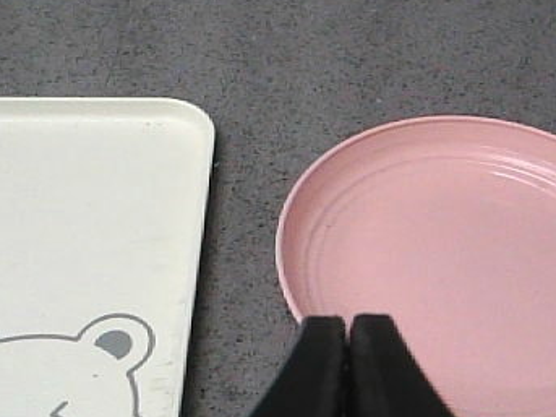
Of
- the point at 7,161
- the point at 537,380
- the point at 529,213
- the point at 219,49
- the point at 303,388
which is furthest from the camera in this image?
the point at 219,49

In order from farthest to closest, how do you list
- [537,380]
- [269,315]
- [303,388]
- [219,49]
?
[219,49], [269,315], [537,380], [303,388]

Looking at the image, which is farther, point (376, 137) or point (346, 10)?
point (346, 10)

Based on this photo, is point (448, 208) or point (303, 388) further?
point (448, 208)

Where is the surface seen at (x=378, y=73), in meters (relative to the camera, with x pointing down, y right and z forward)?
(-0.091, 0.068, 0.535)

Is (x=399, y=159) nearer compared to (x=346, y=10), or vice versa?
(x=399, y=159)

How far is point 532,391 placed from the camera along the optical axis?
351mm

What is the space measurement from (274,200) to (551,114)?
0.628 ft

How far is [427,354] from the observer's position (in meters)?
0.368

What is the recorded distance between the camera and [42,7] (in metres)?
0.602

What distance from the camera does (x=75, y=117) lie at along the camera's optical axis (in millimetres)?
497

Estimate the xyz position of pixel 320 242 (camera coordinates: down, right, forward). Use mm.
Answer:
(18, 22, 412)

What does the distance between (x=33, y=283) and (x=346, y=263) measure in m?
0.153

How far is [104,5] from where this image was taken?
23.72 inches

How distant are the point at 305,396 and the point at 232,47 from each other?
1.601 feet

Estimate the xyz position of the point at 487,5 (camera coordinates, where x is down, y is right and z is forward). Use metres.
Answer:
(-0.155, 0.159, 0.597)

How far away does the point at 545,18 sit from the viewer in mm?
582

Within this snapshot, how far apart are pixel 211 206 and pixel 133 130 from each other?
0.256 ft

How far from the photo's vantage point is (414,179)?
0.444 meters

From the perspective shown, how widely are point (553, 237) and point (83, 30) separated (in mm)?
356

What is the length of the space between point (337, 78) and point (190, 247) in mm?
182

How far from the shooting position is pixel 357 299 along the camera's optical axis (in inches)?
15.39

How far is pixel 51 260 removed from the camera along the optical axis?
0.419 metres
